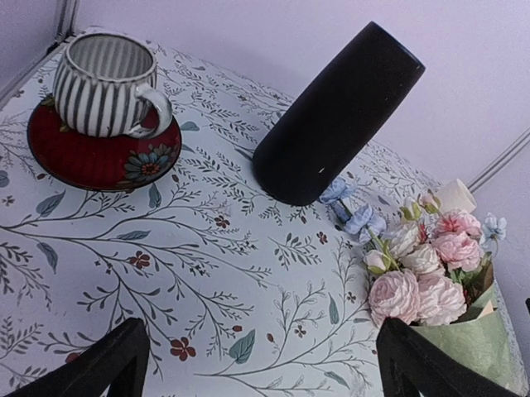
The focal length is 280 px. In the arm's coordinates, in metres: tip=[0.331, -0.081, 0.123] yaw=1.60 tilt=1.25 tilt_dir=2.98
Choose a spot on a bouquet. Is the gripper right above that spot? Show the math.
Bouquet: at (429, 264)
Going straight down, the gripper lands at: (180, 367)
Gap right in the image ≈ 0.262 m
Gap up in the image ≈ 0.115 m
Image right, in the arm's axes = (cos(yaw), sin(yaw)) = (cos(1.60), sin(1.60)) = (-0.029, 1.000)
Image up, in the arm's axes = (-sin(yaw), cos(yaw)) = (-1.000, -0.029)
Move = gap right × image right + gap up × image up = 0.262 × (-0.029, 1.000) + 0.115 × (-1.000, -0.029) = (-0.123, 0.259) m
Target = tip + move = (0.331, -0.081) + (-0.123, 0.259) = (0.208, 0.178) m
Distance to move = √((-0.123)² + 0.259²) = 0.287 m
Lined up (within 0.02 m)? 0.287 ≥ 0.02, so no
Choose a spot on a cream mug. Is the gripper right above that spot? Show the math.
Cream mug: at (105, 93)
Going straight down, the gripper lands at: (180, 367)
Gap right in the image ≈ -0.118 m
Gap up in the image ≈ 0.163 m
Image right, in the arm's axes = (cos(yaw), sin(yaw)) = (cos(1.60), sin(1.60)) = (-0.029, 1.000)
Image up, in the arm's axes = (-sin(yaw), cos(yaw)) = (-1.000, -0.029)
Move = gap right × image right + gap up × image up = -0.118 × (-0.029, 1.000) + 0.163 × (-1.000, -0.029) = (-0.160, -0.123) m
Target = tip + move = (0.331, -0.081) + (-0.160, -0.123) = (0.171, -0.204) m
Distance to move = √((-0.160)² + (-0.123)²) = 0.202 m
Lined up (within 0.02 m)? 0.202 ≥ 0.02, so no
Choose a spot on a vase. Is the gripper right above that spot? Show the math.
Vase: at (354, 95)
Going straight down, the gripper lands at: (180, 367)
Gap right in the image ≈ 0.074 m
Gap up in the image ≈ 0.199 m
Image right, in the arm's axes = (cos(yaw), sin(yaw)) = (cos(1.60), sin(1.60)) = (-0.029, 1.000)
Image up, in the arm's axes = (-sin(yaw), cos(yaw)) = (-1.000, -0.029)
Move = gap right × image right + gap up × image up = 0.074 × (-0.029, 1.000) + 0.199 × (-1.000, -0.029) = (-0.201, 0.068) m
Target = tip + move = (0.331, -0.081) + (-0.201, 0.068) = (0.130, -0.013) m
Distance to move = √((-0.201)² + 0.068²) = 0.212 m
Lined up (within 0.02 m)? 0.212 ≥ 0.02, so no
